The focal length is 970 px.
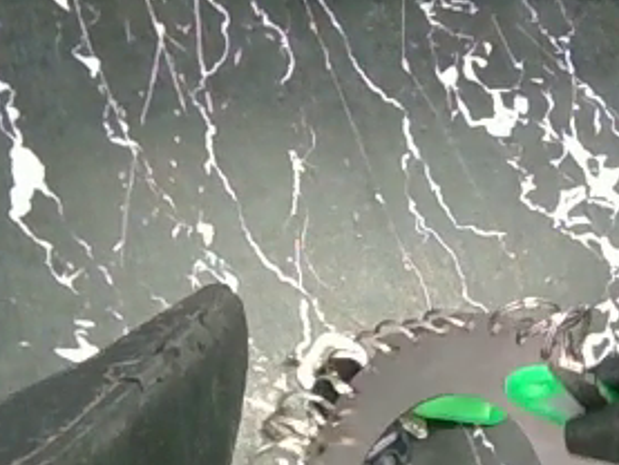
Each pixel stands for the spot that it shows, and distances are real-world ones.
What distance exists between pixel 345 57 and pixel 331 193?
6.3cm

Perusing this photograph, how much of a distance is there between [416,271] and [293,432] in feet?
0.257

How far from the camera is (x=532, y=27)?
16.86 inches

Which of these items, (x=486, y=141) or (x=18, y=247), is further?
(x=486, y=141)

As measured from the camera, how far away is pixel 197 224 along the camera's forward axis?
0.381 meters

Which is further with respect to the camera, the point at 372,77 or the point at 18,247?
the point at 372,77

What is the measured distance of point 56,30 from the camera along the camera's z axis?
0.400 metres

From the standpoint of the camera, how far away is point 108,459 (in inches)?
3.80

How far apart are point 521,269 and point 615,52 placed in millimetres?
120

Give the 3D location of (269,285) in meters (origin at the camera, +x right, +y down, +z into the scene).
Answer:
(-0.013, 0.020, 0.376)

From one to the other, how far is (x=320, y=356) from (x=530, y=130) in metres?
0.135

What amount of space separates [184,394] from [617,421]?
11.8cm

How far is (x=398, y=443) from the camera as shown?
1.186 feet

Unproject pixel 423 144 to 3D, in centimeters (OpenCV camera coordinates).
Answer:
(4.9, -3.7, 40.3)

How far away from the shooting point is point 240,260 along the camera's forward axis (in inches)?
14.88

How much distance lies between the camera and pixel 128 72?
398 millimetres

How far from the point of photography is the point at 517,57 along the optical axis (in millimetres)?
422

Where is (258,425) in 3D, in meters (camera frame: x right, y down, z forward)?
(-0.017, 0.069, 0.358)

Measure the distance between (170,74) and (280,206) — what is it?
0.230ft

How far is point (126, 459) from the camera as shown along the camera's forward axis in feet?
0.332
